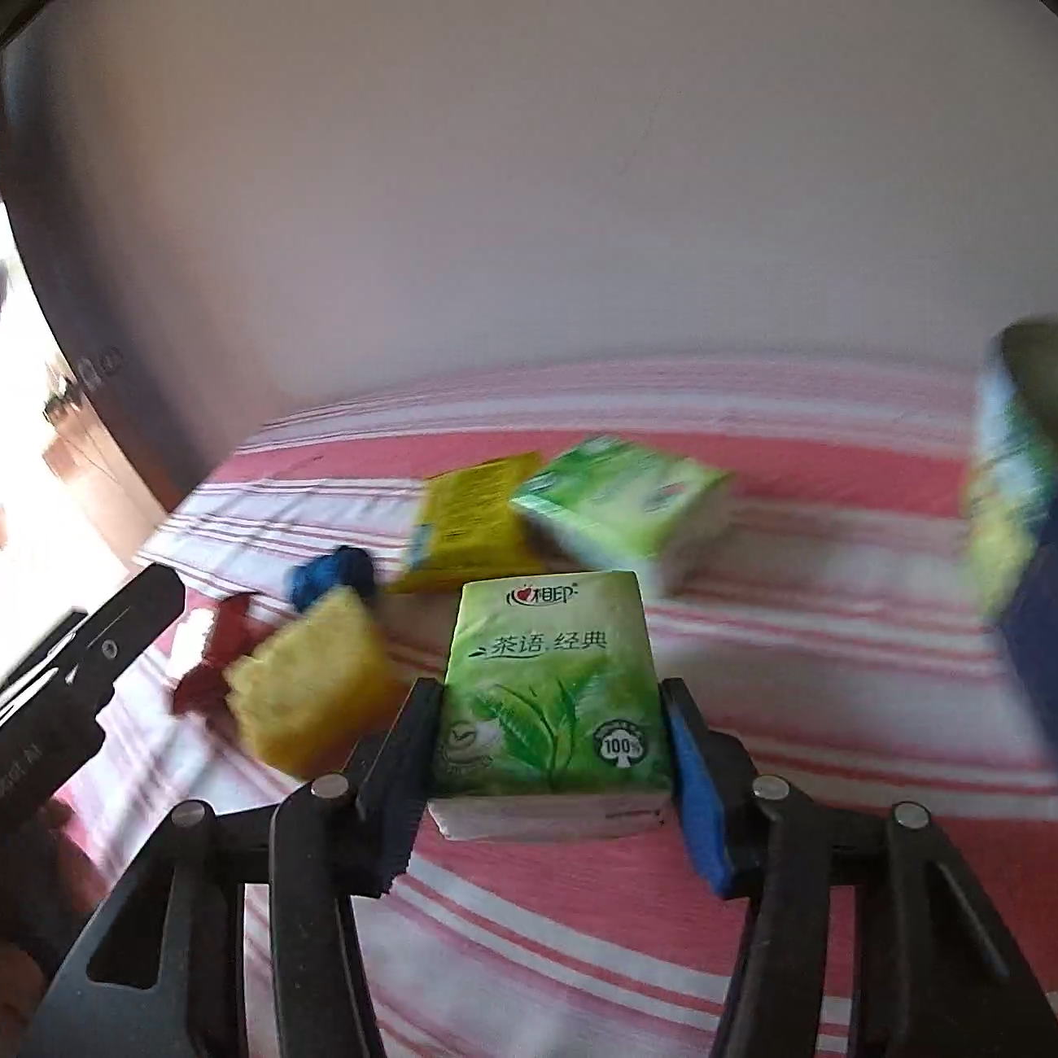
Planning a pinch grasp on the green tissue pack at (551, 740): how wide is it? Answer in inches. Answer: 1.8 in
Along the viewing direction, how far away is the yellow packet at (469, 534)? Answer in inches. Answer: 8.0 in
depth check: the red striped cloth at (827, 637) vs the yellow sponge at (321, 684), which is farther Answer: the yellow sponge
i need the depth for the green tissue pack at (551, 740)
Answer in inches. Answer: 3.8 in
